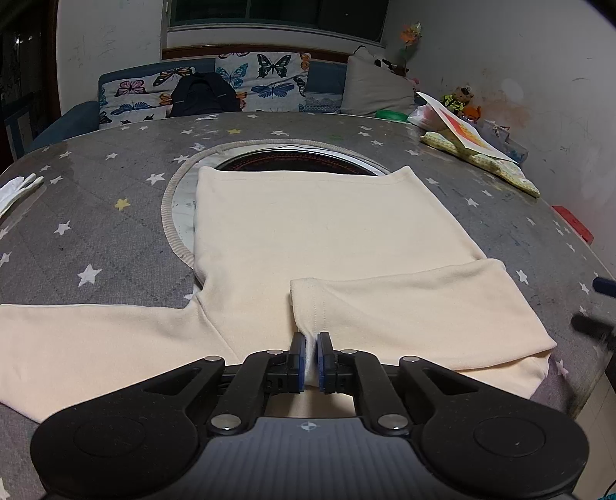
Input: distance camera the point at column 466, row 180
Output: 0.438 m
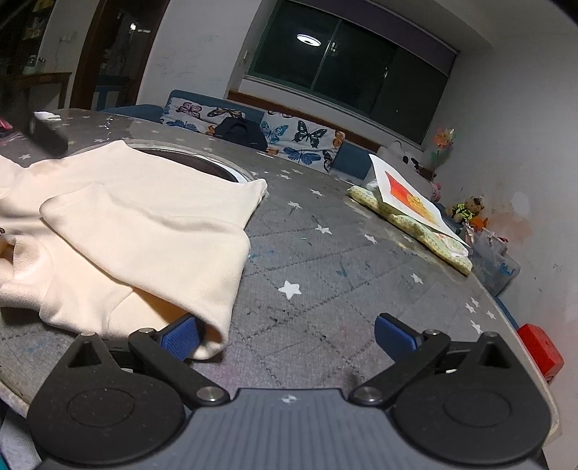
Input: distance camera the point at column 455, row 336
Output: 0.245 m
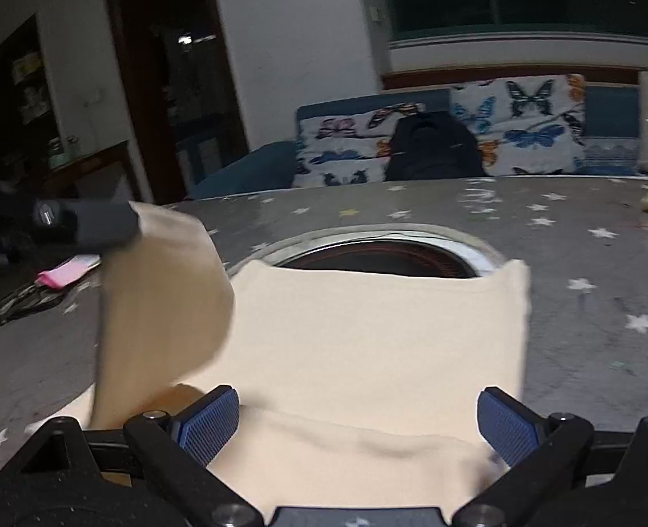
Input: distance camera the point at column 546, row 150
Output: 1.538 m
